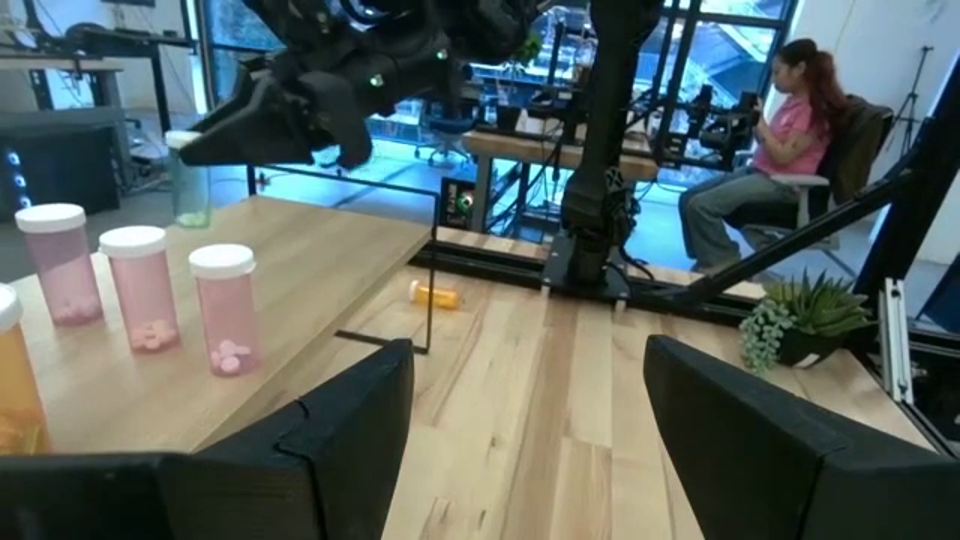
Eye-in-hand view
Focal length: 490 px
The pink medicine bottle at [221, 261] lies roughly 17.6 centimeters from the fingertips.
